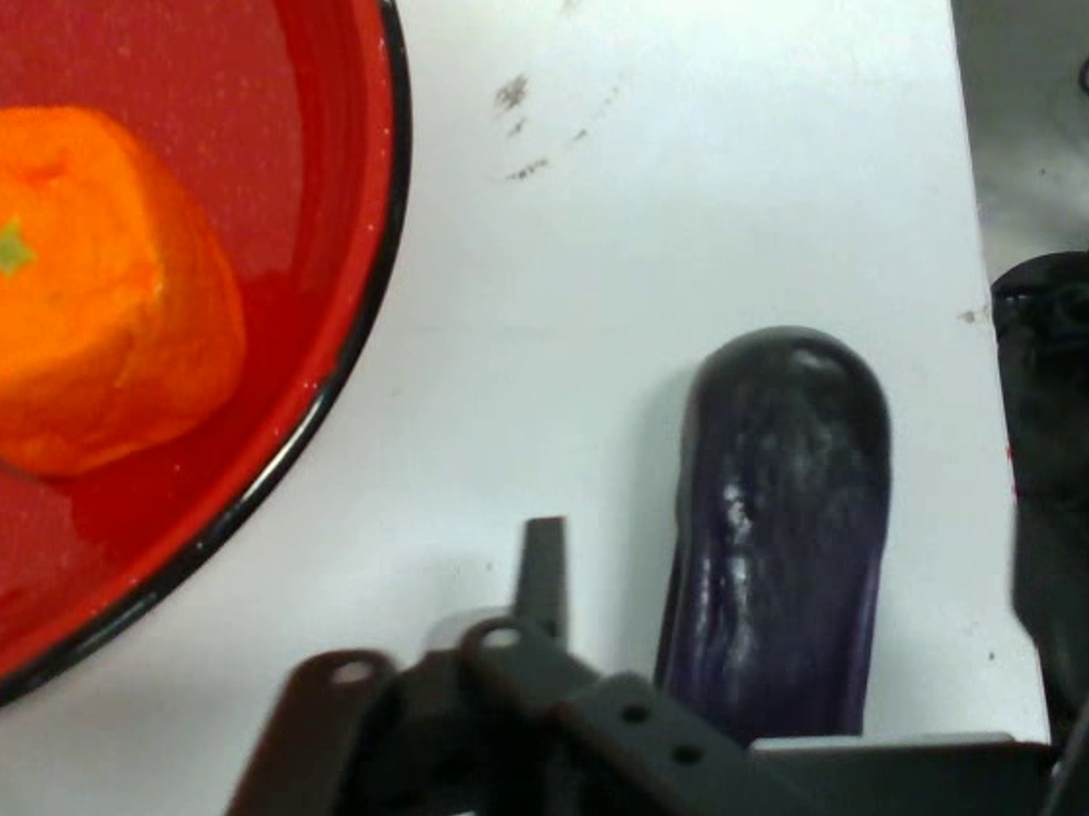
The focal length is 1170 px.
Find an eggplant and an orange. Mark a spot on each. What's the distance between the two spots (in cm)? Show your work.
Eggplant: pixel (784, 517), depth ~ 21.6 cm
Orange: pixel (92, 293), depth ~ 19.8 cm
Gap across the image ~ 12.5 cm
Depth gap = 21.6 - 19.8 = 1.8 cm
Total distance = sqrt(gap across the image**2 + depth gap**2) = sqrt(12.5**2 + 1.8**2) = 12.6 cm
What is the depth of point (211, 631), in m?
0.229
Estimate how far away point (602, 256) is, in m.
0.260
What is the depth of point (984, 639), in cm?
23.9
